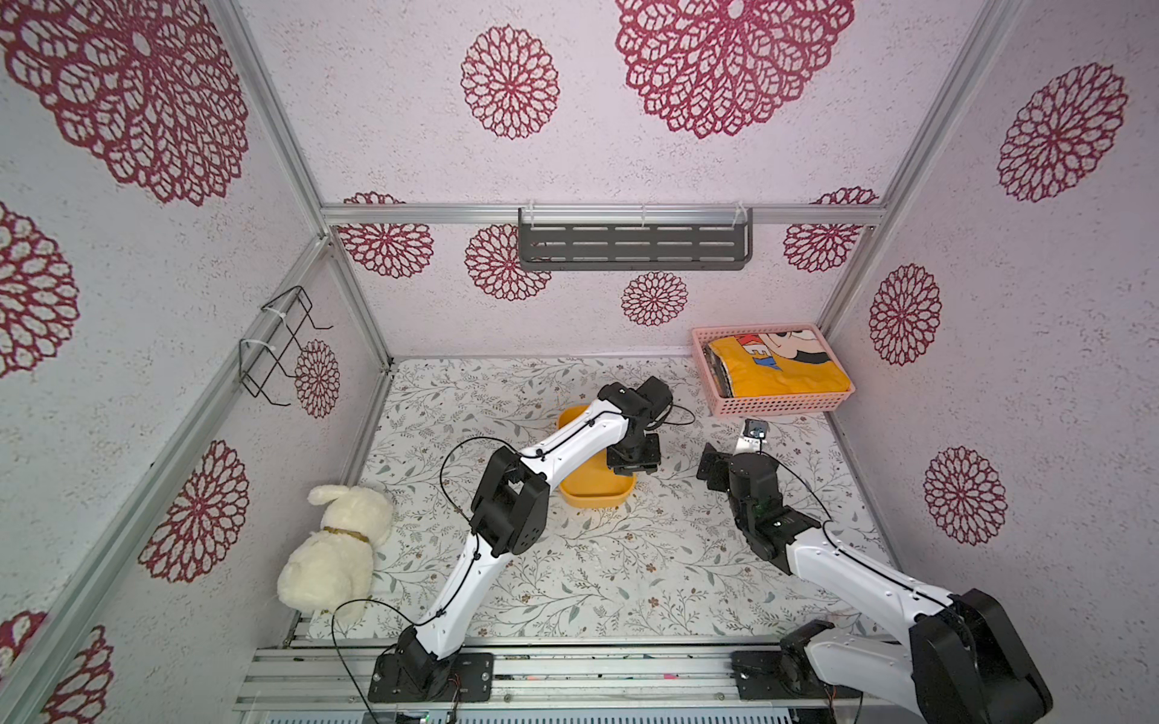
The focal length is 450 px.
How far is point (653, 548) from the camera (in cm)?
90.3
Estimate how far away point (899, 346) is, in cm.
95.5
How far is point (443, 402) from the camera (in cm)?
115.0
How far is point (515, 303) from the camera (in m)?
1.151
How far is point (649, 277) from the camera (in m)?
1.112
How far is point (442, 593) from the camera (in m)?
0.642
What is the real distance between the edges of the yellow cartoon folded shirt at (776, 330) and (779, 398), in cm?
22.1
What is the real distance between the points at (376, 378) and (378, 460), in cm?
32.1
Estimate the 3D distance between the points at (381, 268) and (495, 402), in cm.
41.6
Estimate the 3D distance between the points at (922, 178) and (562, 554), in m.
1.023
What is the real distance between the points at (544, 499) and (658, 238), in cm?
63.9
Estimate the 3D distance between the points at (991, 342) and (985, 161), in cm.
30.2
